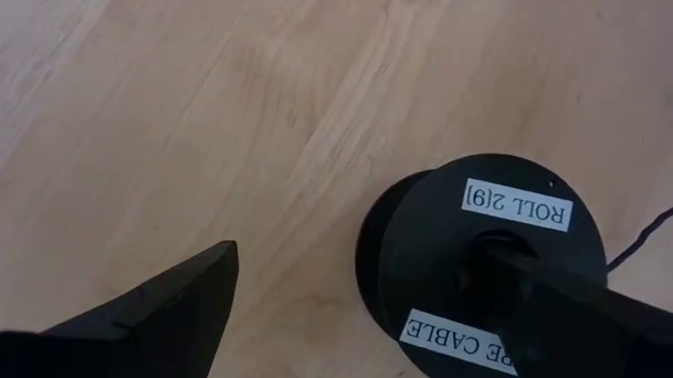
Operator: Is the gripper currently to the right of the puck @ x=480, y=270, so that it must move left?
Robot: No.
